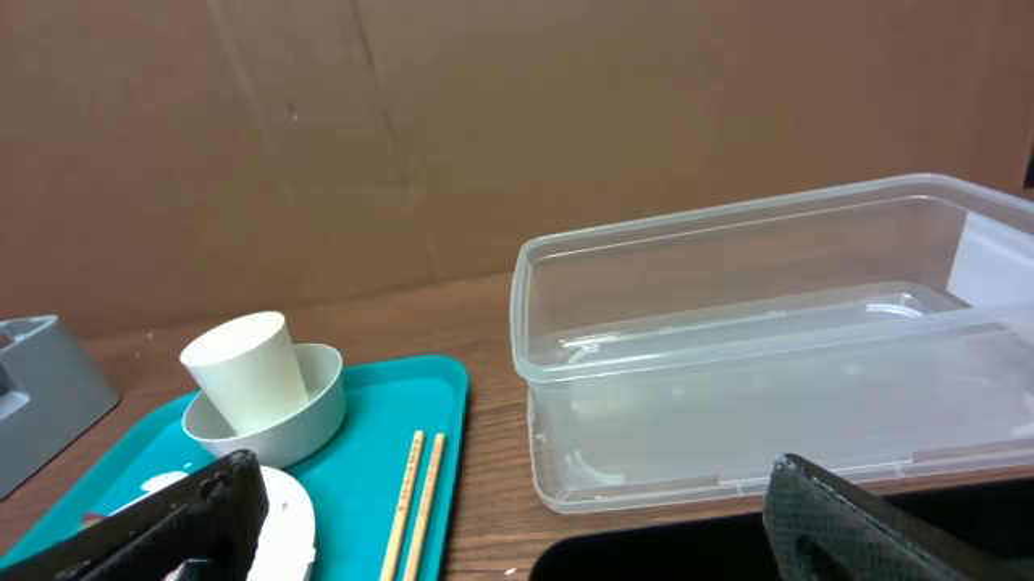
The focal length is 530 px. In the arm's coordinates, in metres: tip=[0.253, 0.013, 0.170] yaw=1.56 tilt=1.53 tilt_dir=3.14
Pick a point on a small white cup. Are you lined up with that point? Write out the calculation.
Small white cup: at (238, 360)
Where the gripper would land, going straight down: below the picture
Offset right in the picture ≈ -0.218 m
Offset up in the picture ≈ 0.236 m
Picture right, in the arm's axes = (cos(yaw), sin(yaw)) = (cos(1.56), sin(1.56)) = (0.011, 1.000)
Picture up, in the arm's axes = (-sin(yaw), cos(yaw)) = (-1.000, 0.011)
Move = offset right · picture right + offset up · picture up = -0.218 · (0.011, 1.000) + 0.236 · (-1.000, 0.011) = (-0.238, -0.215) m
Goal = tip + move = (0.253, 0.013) + (-0.238, -0.215) = (0.015, -0.202) m
Length of the move = √((-0.238)² + (-0.215)²) = 0.321 m
Lined up (within 0.02 m)? 0.321 ≥ 0.02, so no
